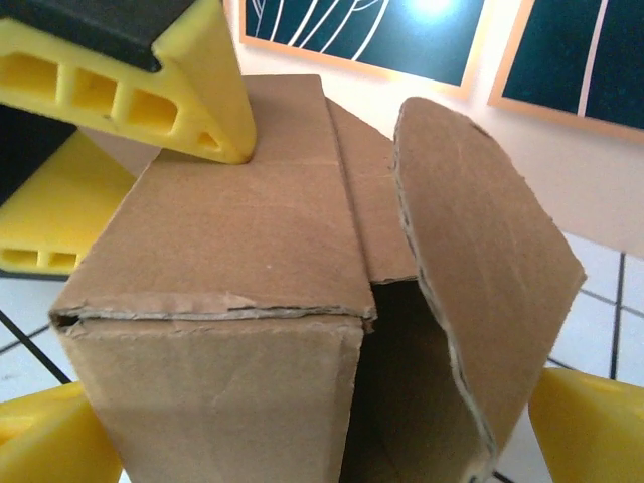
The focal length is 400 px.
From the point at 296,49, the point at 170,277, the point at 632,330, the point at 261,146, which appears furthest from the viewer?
the point at 296,49

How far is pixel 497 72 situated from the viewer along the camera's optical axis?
386 millimetres

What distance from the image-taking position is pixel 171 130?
0.303 ft

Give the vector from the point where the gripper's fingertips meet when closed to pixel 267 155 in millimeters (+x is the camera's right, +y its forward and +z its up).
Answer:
(-17, 13, 58)

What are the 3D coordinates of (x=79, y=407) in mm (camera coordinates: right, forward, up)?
(-46, 74, -30)

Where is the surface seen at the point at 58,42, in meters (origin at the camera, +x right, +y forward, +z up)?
(-0.048, 0.072, 0.037)

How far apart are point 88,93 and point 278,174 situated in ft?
0.144

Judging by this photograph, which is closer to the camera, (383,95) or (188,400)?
(188,400)

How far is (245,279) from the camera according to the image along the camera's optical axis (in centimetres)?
6.3

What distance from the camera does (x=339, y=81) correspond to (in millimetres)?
488

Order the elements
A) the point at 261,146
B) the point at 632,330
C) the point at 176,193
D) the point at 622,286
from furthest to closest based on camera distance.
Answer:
the point at 622,286, the point at 632,330, the point at 261,146, the point at 176,193

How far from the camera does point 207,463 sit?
80 mm

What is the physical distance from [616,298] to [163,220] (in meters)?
0.373

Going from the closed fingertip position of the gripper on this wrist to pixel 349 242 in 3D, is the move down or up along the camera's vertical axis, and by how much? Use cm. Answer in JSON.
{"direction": "up", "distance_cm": 3.5}

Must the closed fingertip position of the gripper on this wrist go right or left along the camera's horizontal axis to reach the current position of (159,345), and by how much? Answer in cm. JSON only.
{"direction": "left", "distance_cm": 2.6}

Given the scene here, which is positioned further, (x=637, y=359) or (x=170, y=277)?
(x=637, y=359)

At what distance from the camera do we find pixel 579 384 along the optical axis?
7.8 cm

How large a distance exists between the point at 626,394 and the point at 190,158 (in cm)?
10.8

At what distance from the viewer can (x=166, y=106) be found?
94mm

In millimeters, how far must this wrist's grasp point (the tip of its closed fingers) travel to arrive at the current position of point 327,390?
29

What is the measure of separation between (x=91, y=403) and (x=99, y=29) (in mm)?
67

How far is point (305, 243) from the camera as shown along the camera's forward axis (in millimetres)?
72

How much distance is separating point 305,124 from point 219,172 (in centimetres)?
4.2

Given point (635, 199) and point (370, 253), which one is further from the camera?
point (635, 199)

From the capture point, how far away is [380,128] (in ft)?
1.580

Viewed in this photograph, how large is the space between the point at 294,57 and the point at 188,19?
1.531 feet

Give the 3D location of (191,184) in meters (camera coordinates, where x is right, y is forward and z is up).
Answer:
(-0.029, 0.090, 0.014)
